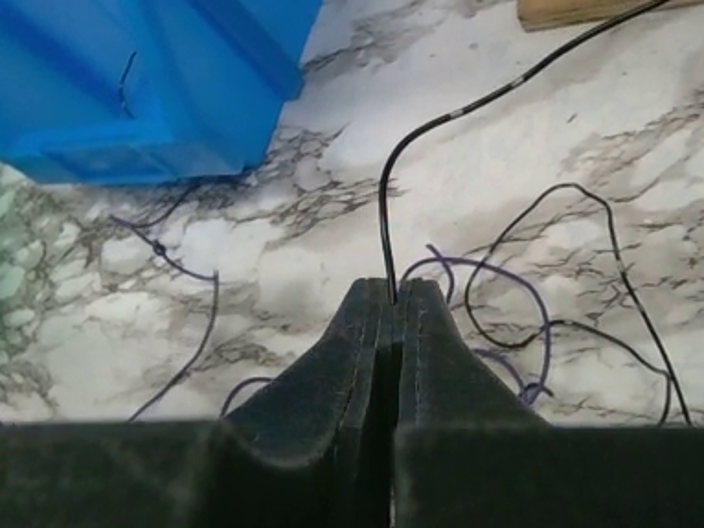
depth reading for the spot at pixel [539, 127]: 30 cm
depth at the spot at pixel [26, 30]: 40 cm
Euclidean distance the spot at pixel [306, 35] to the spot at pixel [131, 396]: 21 cm
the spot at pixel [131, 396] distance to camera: 35 cm
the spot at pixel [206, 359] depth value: 34 cm
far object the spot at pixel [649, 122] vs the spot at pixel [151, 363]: The spot at pixel [151, 363]
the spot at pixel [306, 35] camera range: 40 cm
